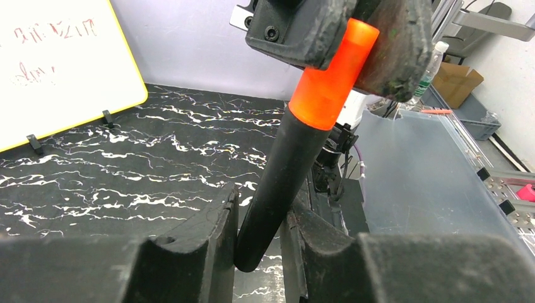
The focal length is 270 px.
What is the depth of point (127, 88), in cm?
67.3
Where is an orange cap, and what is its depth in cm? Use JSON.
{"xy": [322, 91], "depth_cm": 7.8}
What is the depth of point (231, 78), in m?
0.829
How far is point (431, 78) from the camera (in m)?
0.848
